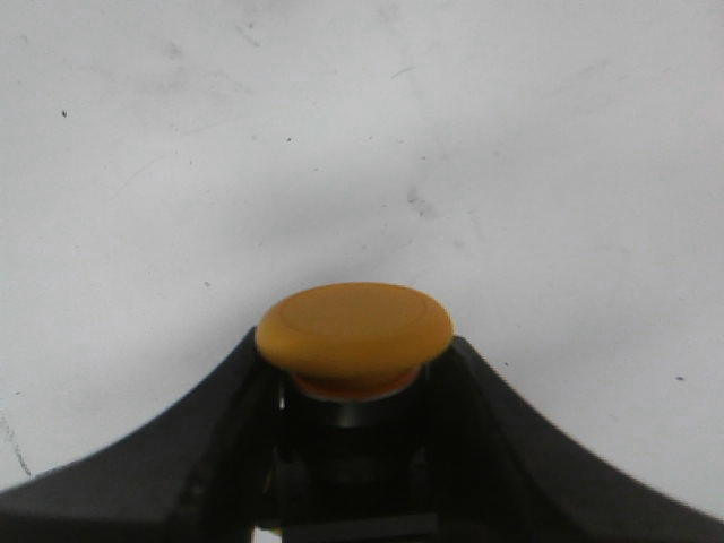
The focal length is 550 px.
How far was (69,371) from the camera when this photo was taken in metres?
0.220

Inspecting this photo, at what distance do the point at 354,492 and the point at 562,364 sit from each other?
153 mm

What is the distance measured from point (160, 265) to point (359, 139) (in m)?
0.095

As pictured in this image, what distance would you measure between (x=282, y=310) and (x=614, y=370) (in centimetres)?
17.6

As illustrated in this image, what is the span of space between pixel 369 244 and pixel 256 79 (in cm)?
8.1

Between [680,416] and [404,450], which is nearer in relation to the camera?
[404,450]

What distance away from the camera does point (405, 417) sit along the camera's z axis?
10.7cm

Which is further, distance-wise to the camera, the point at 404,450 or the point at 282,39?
the point at 282,39

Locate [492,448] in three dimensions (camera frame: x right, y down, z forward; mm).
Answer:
(19, 30, 82)

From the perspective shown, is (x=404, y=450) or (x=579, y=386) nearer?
(x=404, y=450)

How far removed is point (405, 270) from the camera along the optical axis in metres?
0.229

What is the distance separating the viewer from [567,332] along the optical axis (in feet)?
0.767

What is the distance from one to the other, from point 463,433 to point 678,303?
0.183 meters

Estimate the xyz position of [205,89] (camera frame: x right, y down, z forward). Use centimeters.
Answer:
(-6.3, -6.2, 22.3)

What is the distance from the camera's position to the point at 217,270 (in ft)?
0.735

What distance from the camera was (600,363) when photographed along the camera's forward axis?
0.235 m

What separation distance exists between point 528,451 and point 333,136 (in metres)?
0.171

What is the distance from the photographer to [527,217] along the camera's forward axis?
23.2 cm

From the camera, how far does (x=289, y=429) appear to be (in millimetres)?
108

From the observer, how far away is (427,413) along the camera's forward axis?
0.368ft

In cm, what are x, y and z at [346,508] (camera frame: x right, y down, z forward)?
(-0.3, 5.0, 10.7)
